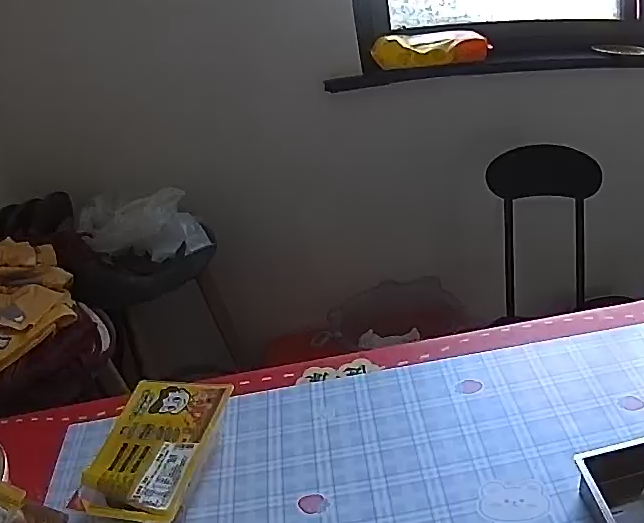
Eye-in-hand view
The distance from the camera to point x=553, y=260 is 1.49 m.
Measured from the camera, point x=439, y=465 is 0.57 m away.
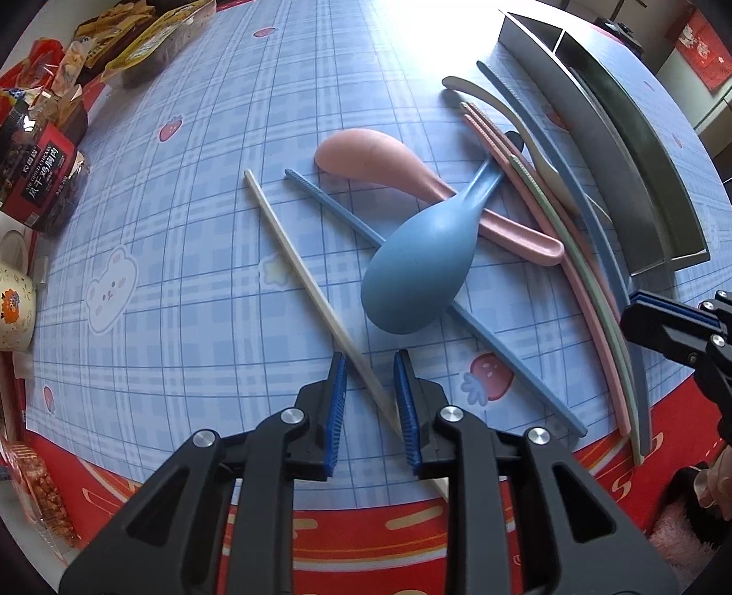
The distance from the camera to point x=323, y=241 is 0.14 m.
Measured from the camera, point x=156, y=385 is 0.13 m away.
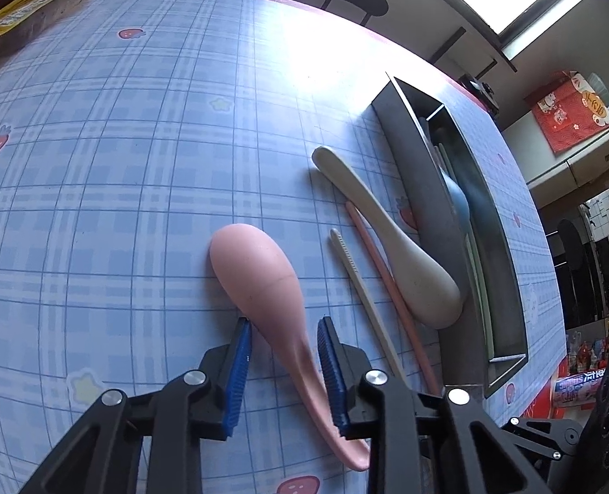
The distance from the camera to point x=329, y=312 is 0.15 m.
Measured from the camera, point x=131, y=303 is 0.11 m away.
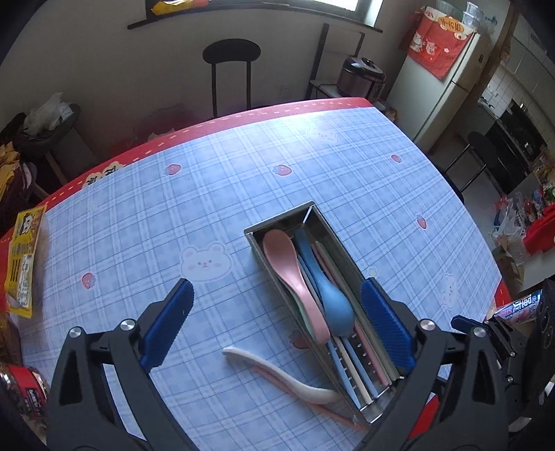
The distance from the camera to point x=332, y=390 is 0.17 m.
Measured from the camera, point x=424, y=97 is 1.15 m away.
